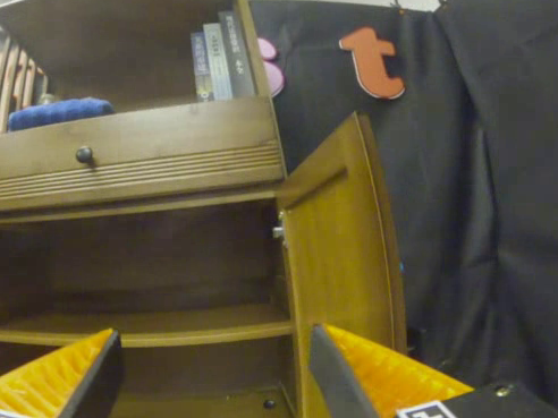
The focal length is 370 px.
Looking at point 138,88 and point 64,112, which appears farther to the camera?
point 138,88

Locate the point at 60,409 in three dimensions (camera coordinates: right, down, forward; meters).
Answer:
(-0.059, 0.069, 0.077)

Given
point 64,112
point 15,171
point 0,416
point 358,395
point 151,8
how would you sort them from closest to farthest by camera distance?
point 0,416 < point 358,395 < point 15,171 < point 64,112 < point 151,8

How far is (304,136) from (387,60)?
0.48 metres

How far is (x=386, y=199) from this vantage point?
0.784ft

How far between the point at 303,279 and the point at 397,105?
2.844ft

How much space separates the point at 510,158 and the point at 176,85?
3.427ft

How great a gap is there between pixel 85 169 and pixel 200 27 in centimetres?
62.4

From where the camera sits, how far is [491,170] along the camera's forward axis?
3.360 ft

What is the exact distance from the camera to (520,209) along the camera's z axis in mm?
913

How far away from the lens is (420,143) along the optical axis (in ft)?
3.46

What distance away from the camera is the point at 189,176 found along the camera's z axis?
20.30 inches

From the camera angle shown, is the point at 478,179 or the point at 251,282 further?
the point at 478,179

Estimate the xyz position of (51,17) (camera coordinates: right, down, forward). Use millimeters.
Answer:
(-558, -557, 669)

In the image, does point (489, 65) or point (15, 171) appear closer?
point (15, 171)

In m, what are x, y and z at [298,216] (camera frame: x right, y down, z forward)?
(0.025, 0.011, 0.448)

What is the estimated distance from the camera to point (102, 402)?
104mm

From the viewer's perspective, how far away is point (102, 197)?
48.7cm

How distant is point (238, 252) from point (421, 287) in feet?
1.73

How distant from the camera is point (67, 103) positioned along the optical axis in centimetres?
53.4

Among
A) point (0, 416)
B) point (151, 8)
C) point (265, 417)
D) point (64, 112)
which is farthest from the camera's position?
point (151, 8)

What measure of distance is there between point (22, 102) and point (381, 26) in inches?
49.43

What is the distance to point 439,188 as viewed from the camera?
3.324 ft
